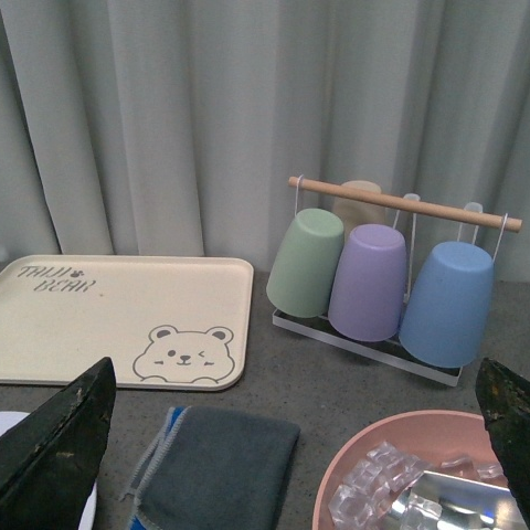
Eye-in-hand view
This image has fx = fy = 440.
The gripper's remaining advance to be level with the cup rack at (x=387, y=352) is 31.1 centimeters.
From the hand's current position, the cup rack at (x=387, y=352) is to the right.
